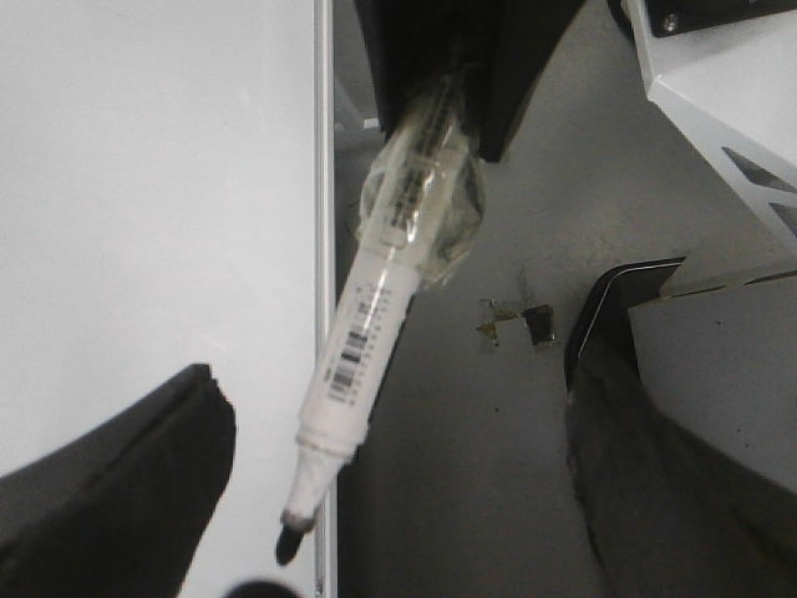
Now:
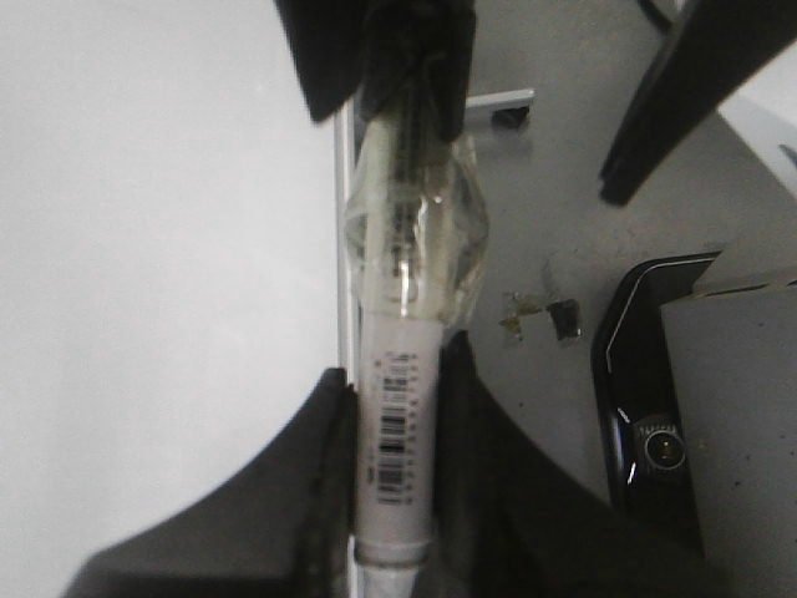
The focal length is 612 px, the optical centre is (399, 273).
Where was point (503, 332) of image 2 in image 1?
[480, 337]
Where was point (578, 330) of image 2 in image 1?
[552, 335]
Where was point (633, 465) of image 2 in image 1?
hidden
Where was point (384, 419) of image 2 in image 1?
moved
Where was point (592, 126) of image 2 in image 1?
[564, 138]
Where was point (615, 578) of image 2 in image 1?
on the gripper
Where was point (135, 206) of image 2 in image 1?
[129, 207]
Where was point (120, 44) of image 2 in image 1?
[115, 57]
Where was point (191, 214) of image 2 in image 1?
[181, 216]
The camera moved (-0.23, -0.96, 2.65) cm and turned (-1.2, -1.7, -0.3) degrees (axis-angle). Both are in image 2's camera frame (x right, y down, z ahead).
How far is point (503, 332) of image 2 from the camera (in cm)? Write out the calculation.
In image 1: (480, 337)
Lens distortion: small
Without the rotation = (480, 337) rotated by (1.2, 1.7, 0.3) degrees = (498, 325)
Shift in y = 325 - 332 = -7 px, too small to triangulate
Estimated depth: about 104.2 cm
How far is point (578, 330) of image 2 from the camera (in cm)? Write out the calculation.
In image 1: (552, 335)
Lens distortion: small
Without the rotation = (552, 335) rotated by (1.2, 1.7, 0.3) degrees = (571, 323)
Shift in x = 571 - 578 = -7 px, too small to triangulate
Estimated depth: about 101.3 cm
